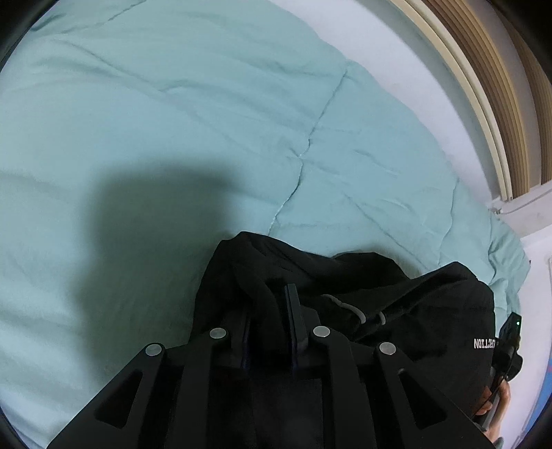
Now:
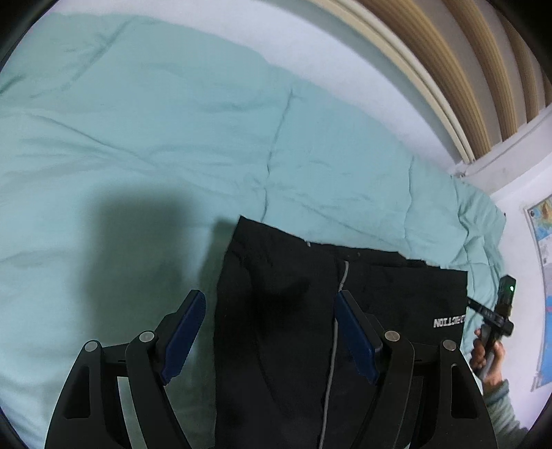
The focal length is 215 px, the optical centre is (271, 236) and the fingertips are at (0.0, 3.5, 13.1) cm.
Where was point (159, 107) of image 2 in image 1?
[192, 47]
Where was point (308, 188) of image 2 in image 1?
[351, 177]
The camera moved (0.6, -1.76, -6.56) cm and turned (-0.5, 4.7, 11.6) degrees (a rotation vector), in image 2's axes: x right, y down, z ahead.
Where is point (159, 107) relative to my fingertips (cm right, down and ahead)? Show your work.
Same point in image 1: (192, 47)
Lens distortion: too large to triangulate
Estimated depth ≈ 20.4 cm
Right of the camera ≈ -13.8 cm
Down from the camera ≈ -15.9 cm
Offset = (right, down, depth) - fingertips = (-13.8, -15.9, 20.4) - (0.0, 3.5, 13.1) = (-13.8, -19.4, 7.3) cm
Between the fingers? no
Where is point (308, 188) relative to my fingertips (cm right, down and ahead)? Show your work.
Same point in image 1: (351, 177)
Lens distortion: too large to triangulate
Estimated depth ≈ 29.9 cm
Right of the camera ≈ 5.3 cm
Down from the camera ≈ -6.9 cm
Offset = (right, down, depth) - fingertips = (5.3, -6.9, 29.9) - (0.0, 3.5, 13.1) = (5.3, -10.4, 16.8) cm
Between the fingers? no
